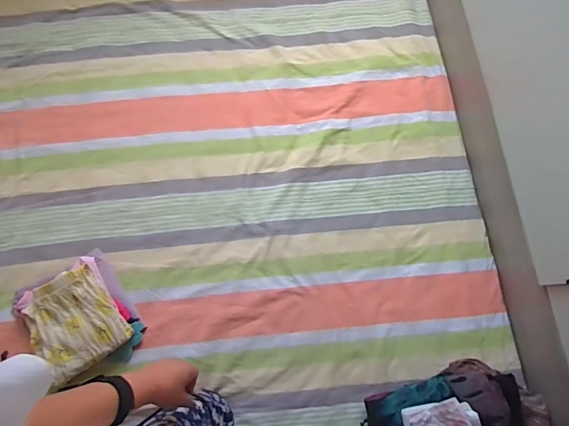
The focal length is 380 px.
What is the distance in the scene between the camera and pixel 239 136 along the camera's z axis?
1084 millimetres

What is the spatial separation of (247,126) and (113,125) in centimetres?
37.9

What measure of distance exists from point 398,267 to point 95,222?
32.16 inches

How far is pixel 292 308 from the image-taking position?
3.234 feet

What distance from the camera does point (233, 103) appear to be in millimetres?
1118

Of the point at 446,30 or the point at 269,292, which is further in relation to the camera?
the point at 446,30

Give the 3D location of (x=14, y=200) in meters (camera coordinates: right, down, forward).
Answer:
(-0.726, -0.034, 1.014)

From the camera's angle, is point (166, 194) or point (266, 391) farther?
point (166, 194)

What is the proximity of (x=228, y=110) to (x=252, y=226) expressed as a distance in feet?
1.19

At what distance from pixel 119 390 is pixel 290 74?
0.94m

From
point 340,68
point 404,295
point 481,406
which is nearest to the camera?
point 481,406

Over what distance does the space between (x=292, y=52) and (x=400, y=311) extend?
79.4cm

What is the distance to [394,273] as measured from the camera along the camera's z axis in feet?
3.35

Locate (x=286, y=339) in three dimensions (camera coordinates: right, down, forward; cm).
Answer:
(0.5, 32.2, 97.2)

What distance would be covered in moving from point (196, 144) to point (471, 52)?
803mm

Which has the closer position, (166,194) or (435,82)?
(166,194)

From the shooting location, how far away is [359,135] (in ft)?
3.59

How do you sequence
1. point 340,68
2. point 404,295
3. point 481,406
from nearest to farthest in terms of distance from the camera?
point 481,406 → point 404,295 → point 340,68

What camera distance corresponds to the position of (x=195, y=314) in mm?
968

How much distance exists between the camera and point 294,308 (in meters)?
0.99

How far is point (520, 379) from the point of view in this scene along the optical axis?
98.8cm

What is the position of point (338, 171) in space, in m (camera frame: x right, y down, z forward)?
(0.151, -0.116, 1.075)

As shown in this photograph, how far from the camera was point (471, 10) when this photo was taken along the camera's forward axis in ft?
3.39
